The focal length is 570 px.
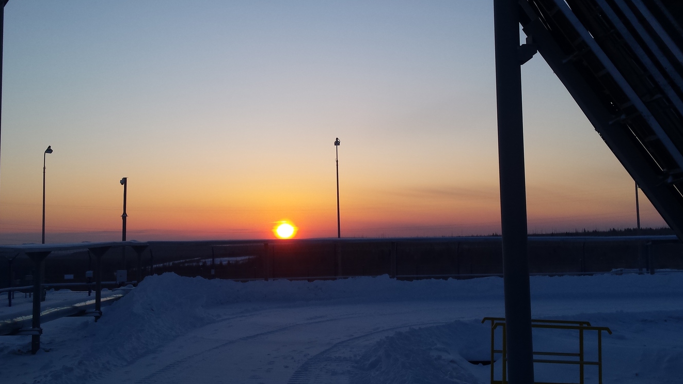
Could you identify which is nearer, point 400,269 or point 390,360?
point 390,360

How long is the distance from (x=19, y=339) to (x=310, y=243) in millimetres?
14989

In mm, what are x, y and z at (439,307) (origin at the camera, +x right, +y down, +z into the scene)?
(3715, 4388, 22214)

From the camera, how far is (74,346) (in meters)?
15.5

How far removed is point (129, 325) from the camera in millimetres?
15205

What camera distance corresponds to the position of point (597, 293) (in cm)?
2668

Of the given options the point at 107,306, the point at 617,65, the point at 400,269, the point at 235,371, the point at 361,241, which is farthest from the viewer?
the point at 400,269

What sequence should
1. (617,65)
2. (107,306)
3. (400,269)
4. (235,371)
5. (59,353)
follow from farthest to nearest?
(400,269) > (107,306) > (59,353) > (235,371) > (617,65)

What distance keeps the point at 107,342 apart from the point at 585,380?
10.9 m

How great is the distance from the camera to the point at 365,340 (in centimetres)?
1484

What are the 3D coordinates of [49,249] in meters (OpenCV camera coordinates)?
(-7.73, 1.52, 14.91)

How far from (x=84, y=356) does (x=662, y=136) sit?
37.2 ft

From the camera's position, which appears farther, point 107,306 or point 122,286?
point 122,286

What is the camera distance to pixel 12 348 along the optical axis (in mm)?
15092

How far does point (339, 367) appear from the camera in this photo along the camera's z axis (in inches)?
458

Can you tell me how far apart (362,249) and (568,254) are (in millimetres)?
32295

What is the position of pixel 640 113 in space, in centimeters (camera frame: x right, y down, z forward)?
(358, -94, 705)

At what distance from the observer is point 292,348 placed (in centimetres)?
1351

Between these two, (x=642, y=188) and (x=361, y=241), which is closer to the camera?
(x=642, y=188)

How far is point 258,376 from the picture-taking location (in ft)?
35.0

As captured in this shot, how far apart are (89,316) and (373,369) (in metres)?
12.7

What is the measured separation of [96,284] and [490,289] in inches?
663

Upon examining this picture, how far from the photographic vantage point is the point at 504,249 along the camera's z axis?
885 centimetres
